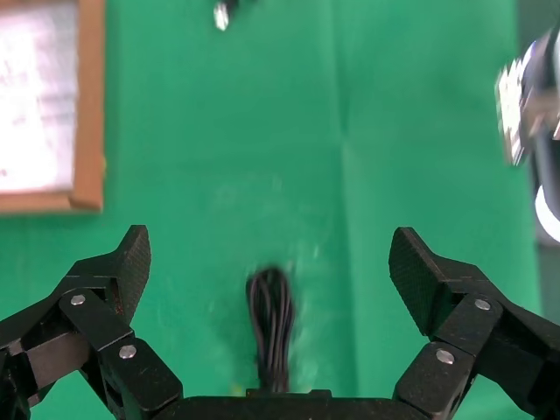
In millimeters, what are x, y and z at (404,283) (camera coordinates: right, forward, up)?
(47, 149, -28)

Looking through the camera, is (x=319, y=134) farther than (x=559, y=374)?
Yes

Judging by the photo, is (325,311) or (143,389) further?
(325,311)

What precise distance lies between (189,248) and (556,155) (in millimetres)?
314

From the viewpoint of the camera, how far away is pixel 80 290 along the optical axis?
0.104 meters

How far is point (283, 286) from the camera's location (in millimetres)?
339

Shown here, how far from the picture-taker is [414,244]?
14.3 centimetres

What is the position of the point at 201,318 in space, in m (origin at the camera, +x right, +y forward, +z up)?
(-0.074, 0.350, -0.102)

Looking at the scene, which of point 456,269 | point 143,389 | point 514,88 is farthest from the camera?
point 514,88

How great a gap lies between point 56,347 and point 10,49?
41.5 centimetres

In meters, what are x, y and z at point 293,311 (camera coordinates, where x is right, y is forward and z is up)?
(0.011, 0.340, -0.091)

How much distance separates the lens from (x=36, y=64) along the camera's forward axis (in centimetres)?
37.3

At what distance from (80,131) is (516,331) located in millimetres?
360

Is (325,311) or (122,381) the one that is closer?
(122,381)

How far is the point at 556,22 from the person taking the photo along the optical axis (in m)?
0.318

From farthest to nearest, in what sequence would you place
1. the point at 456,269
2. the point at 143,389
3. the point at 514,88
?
1. the point at 514,88
2. the point at 456,269
3. the point at 143,389

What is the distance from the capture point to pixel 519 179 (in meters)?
0.320

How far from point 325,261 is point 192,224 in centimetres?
12.6

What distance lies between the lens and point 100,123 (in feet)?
1.185

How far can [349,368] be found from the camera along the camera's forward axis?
1.095 ft

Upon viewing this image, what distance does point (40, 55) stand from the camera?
0.373m

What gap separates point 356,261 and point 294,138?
0.396ft

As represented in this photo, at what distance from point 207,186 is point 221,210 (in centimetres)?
2.6
